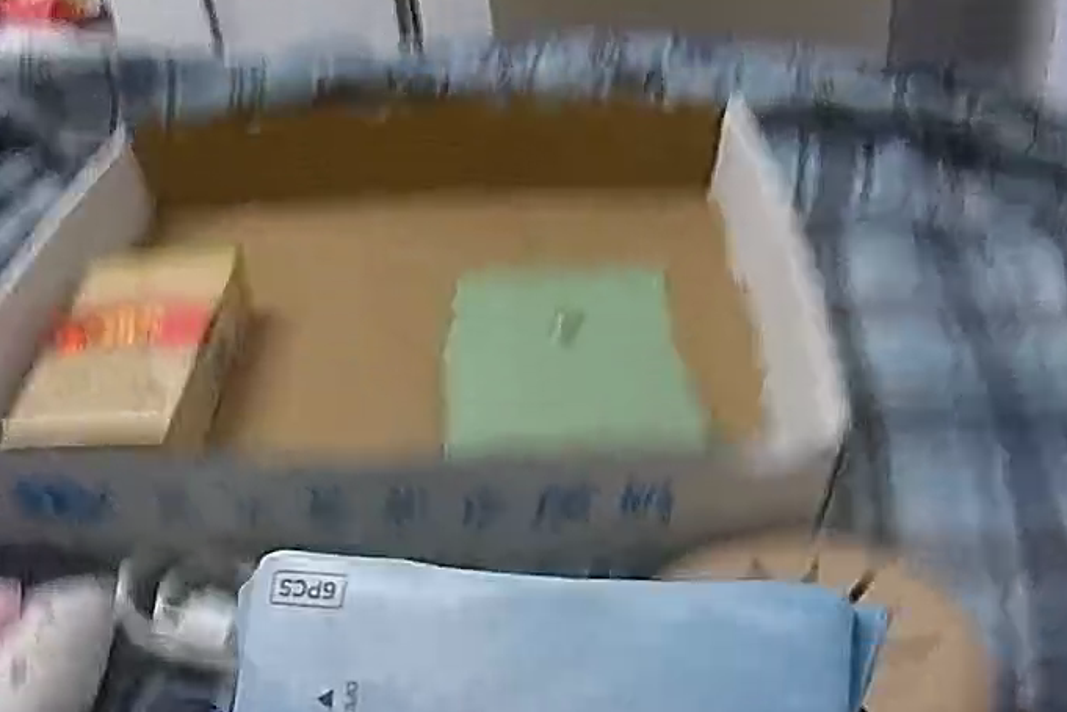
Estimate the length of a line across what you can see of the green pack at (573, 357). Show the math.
True size ≈ 7.1 cm
Opposite edges: (442, 361), (680, 354)
Size in the image = √((680 - 442)² + (361 - 354)²) = 238 px
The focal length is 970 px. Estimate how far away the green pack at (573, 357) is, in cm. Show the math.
Distance from the camera = focal length · true size / size in the image = 970 · 7.1 / 238 = 28.9 cm
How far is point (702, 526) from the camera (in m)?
0.226
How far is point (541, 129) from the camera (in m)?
0.347
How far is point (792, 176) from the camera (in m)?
0.374
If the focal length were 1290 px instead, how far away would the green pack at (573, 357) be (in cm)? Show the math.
Distance from the camera = focal length · true size / size in the image = 1290 · 7.1 / 238 = 38.5 cm
